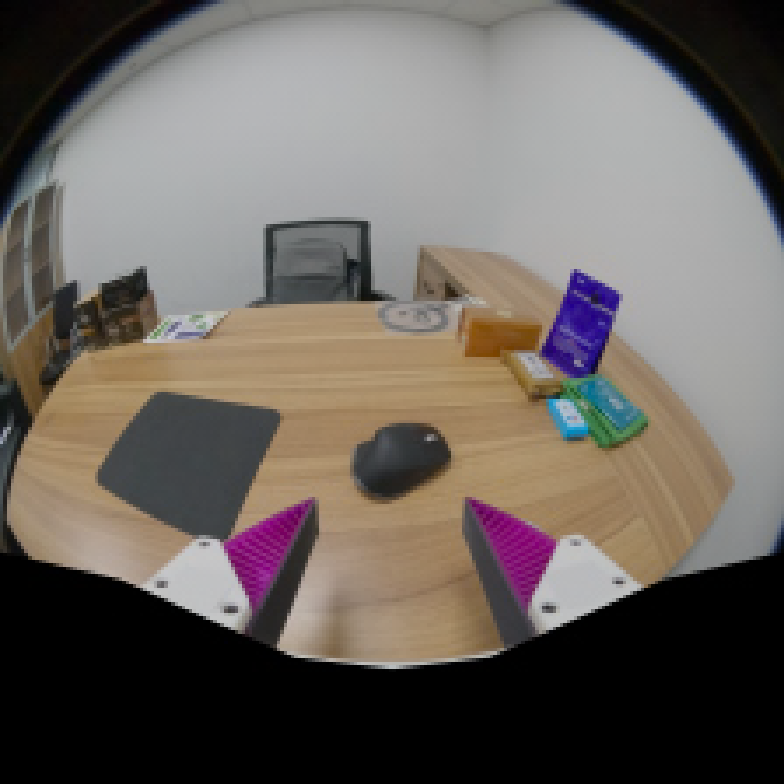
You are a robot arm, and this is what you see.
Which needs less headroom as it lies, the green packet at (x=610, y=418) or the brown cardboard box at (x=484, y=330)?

the green packet

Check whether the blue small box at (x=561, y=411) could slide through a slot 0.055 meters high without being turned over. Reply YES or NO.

YES

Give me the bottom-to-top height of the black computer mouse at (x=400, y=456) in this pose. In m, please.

0.048 meters

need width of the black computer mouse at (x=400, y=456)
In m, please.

0.063 meters

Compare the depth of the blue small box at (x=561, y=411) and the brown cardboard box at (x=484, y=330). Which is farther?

the brown cardboard box

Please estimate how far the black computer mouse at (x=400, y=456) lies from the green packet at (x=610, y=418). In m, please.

0.353 meters

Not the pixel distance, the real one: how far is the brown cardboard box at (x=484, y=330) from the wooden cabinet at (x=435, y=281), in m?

0.744 meters

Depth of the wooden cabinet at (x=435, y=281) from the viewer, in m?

1.190 meters

